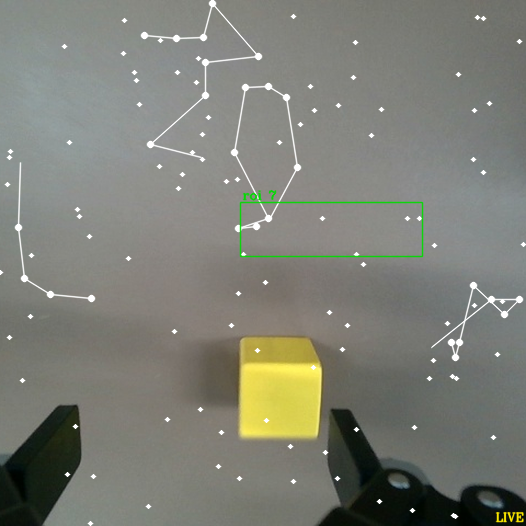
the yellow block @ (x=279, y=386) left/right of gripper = right
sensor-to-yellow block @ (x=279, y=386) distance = 25.7 cm
